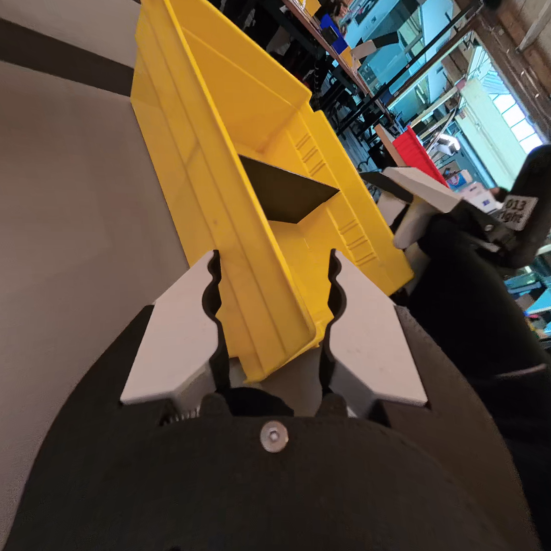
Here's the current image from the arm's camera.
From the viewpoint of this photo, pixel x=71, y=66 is 20.1 centimetres away.
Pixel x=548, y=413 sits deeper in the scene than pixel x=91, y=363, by 6.0 centimetres.
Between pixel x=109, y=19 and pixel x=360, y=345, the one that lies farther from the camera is pixel x=109, y=19.
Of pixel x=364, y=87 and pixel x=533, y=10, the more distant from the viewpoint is pixel x=533, y=10.
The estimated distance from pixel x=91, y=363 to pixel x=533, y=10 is 810.5 centimetres.
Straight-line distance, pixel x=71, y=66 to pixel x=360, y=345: 31.5 centimetres.
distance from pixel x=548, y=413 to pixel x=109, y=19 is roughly 57.8 centimetres
